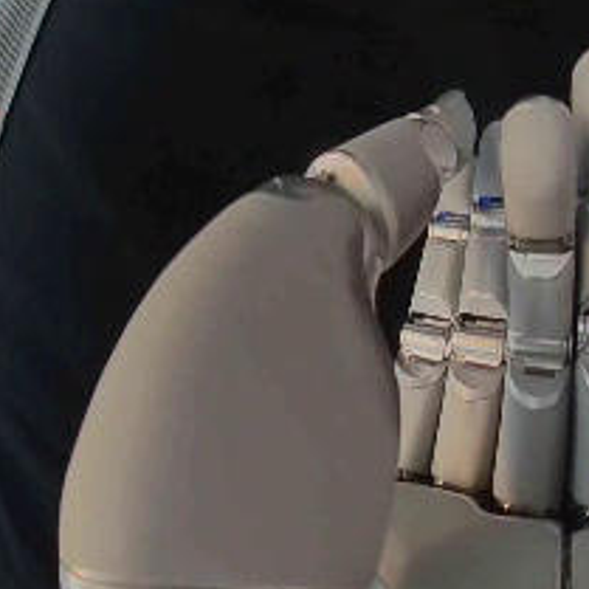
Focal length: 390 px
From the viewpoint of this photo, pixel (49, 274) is 93.4cm away.
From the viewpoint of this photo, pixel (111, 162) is 88.7cm away.
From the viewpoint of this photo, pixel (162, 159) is 82.3cm away.
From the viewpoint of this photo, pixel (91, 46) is 100.2cm away.
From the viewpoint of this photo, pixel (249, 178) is 73.4cm away.
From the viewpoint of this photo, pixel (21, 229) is 101.9cm away.
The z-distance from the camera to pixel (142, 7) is 93.7cm.
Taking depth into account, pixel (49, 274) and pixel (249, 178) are 62.9cm apart.
